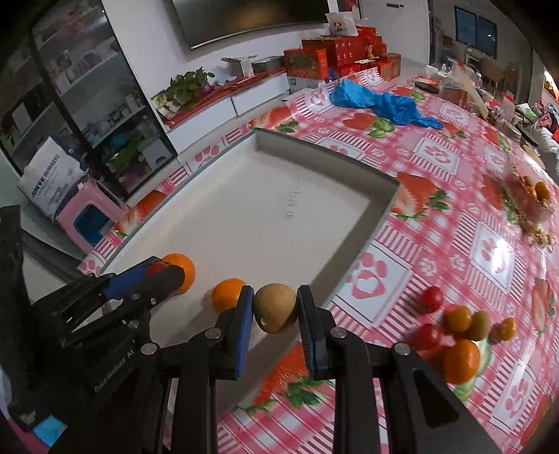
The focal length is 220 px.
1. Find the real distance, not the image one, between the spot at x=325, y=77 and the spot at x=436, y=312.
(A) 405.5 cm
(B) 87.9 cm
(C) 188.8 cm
(C)
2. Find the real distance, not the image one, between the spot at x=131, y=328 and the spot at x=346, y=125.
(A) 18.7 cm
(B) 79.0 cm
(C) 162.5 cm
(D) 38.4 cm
(D)
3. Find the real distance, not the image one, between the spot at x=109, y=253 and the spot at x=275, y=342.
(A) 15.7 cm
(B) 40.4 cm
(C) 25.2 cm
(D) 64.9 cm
(C)
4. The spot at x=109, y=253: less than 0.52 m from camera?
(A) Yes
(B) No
(A)
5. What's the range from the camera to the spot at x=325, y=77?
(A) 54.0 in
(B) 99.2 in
(A)
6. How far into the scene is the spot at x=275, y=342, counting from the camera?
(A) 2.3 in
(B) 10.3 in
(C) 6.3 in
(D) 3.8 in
(C)
